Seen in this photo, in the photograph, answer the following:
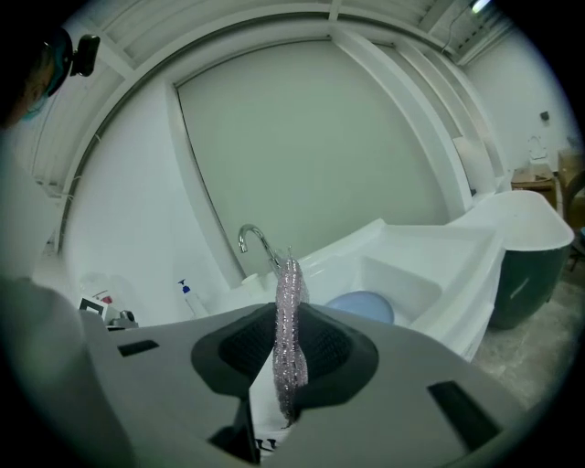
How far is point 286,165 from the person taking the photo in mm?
695

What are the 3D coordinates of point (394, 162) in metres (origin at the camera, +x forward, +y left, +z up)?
(0.690, -0.670, 0.458)

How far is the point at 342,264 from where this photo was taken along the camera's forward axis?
18.49 inches

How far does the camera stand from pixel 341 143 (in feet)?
2.251

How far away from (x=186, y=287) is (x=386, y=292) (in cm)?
74.0

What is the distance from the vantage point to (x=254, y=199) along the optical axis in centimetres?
70.5

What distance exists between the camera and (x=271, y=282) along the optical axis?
54.8cm

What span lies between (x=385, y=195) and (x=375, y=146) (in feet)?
1.026

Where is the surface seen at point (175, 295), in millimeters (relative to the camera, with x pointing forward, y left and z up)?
(580, 602, -328)

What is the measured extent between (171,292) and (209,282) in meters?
0.277

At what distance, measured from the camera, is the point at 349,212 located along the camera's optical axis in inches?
27.87

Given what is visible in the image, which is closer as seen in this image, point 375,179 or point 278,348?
point 278,348

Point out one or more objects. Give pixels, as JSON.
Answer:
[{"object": "silvery mesh scrubber", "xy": [290, 321]}]

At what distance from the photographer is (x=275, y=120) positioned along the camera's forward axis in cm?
67.7

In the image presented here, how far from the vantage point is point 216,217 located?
71.2 cm

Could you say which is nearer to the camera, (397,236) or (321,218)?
(397,236)

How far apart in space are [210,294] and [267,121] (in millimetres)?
996

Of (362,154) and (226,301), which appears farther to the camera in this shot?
(362,154)
